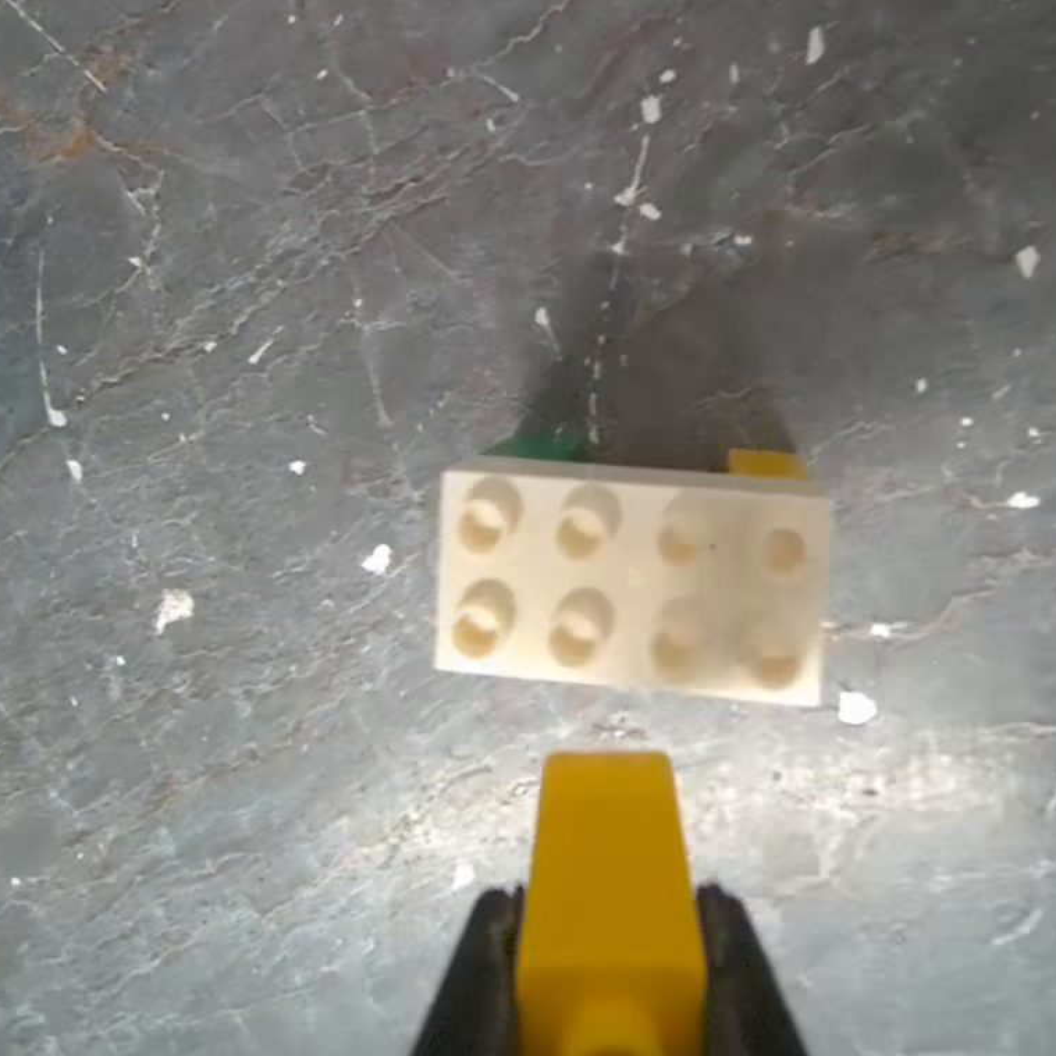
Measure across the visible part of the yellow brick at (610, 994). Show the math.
Actual size ≈ 1.5 cm
Opposite edges: (516, 994), (704, 994)
Apparent size = 704 - 516 = 188 px
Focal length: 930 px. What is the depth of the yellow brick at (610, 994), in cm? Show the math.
Depth = focal length × actual size / apparent size = 930 × 1.5 / 188 = 7.4 cm
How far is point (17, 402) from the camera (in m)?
0.22
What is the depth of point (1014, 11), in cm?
19.6
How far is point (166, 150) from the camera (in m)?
0.21
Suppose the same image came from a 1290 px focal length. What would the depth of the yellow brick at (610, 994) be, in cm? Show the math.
Depth = focal length × actual size / apparent size = 1290 × 1.5 / 188 = 10.3 cm
